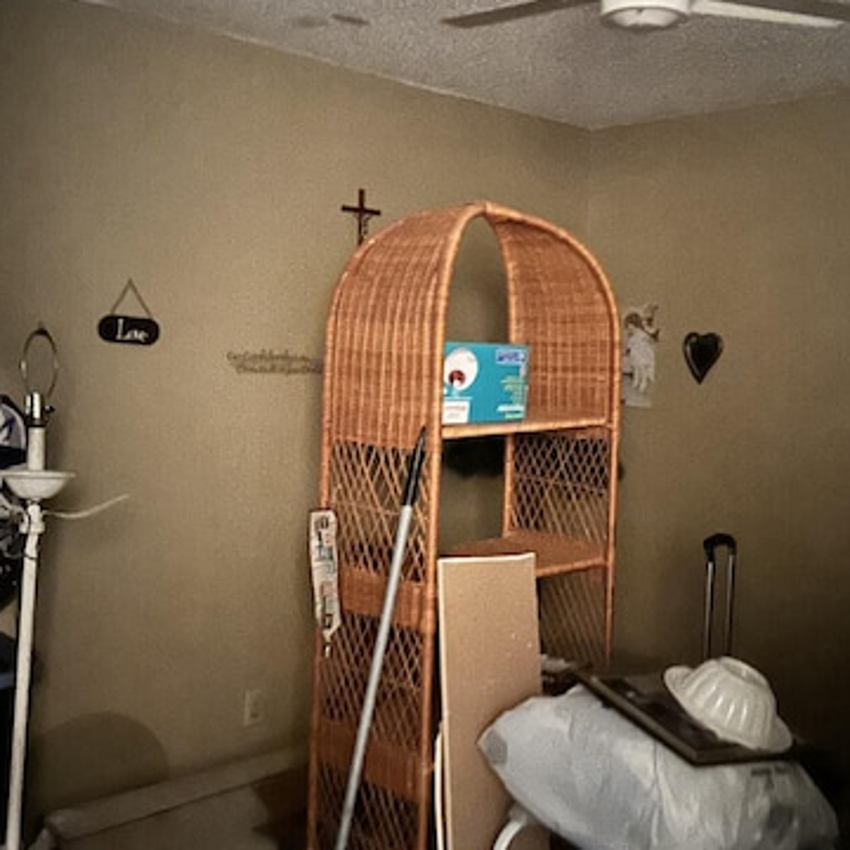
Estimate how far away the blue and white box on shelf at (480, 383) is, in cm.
240.2
